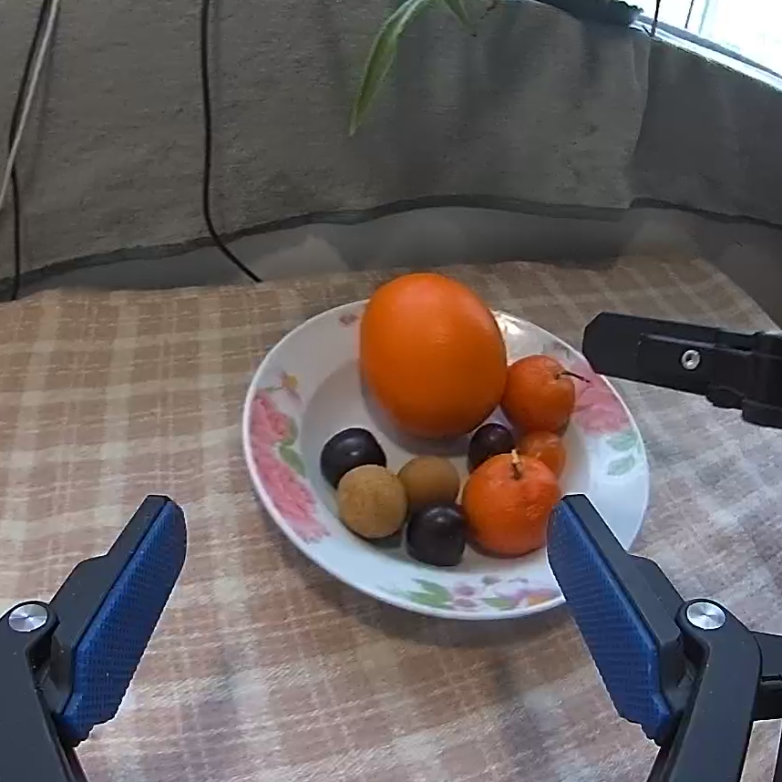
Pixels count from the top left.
Relative to the camera, the large orange located at (430, 344) sits at a depth of 23.1 cm.
The width across the large orange located at (430, 344) works out to 6.4 cm.
From the flowered plate located at (303, 394) to the large orange located at (430, 344) it is 6.3 cm.
